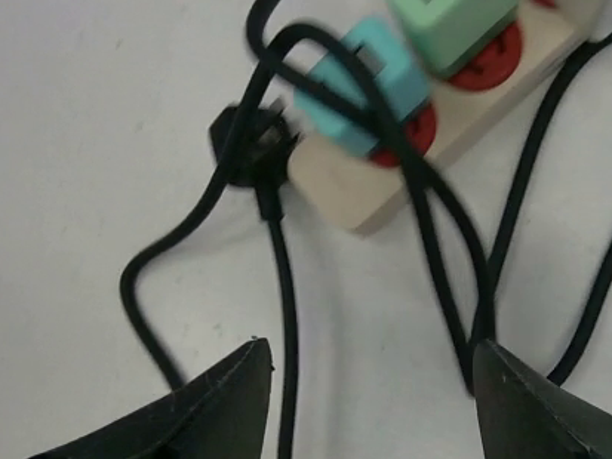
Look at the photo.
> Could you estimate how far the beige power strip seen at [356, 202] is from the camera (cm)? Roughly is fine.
25
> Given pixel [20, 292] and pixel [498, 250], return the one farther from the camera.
pixel [20, 292]
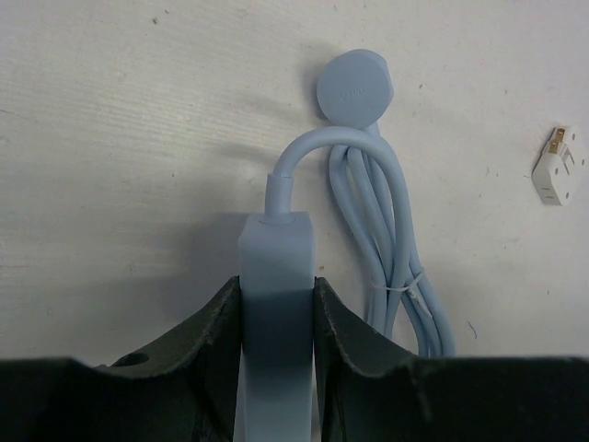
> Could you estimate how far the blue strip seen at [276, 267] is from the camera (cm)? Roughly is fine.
12
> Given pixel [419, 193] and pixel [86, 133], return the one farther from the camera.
pixel [419, 193]
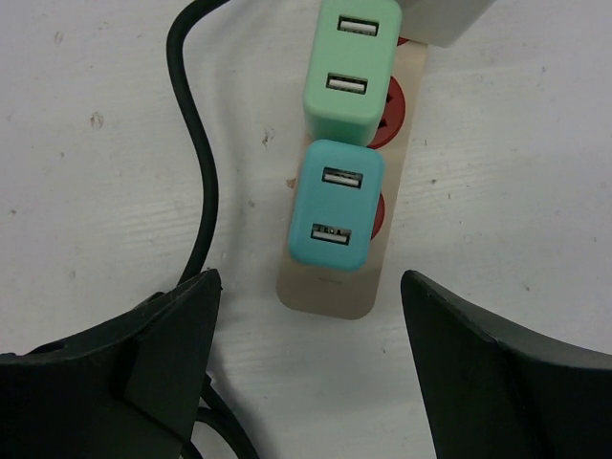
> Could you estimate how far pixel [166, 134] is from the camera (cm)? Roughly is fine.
19
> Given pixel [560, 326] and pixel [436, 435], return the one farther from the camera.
pixel [560, 326]
